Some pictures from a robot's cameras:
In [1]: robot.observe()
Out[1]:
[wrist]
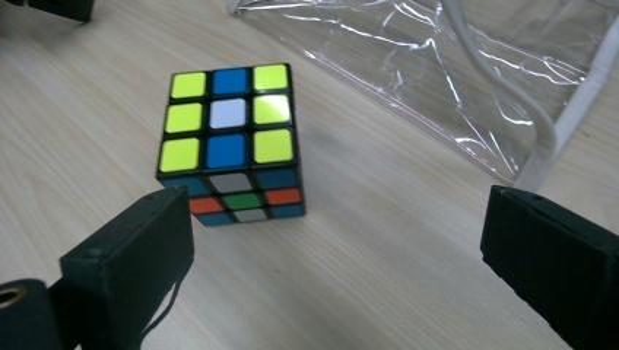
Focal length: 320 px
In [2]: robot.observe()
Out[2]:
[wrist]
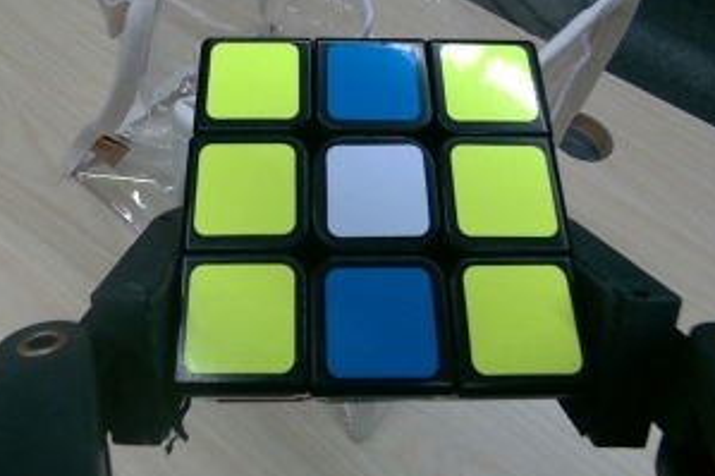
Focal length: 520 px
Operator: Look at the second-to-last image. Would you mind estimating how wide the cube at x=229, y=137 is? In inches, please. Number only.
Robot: 2
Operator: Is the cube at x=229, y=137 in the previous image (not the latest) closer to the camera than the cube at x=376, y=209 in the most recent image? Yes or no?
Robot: No.
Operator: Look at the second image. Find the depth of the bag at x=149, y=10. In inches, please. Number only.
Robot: 8
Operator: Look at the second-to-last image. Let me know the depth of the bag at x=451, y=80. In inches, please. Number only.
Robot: 8
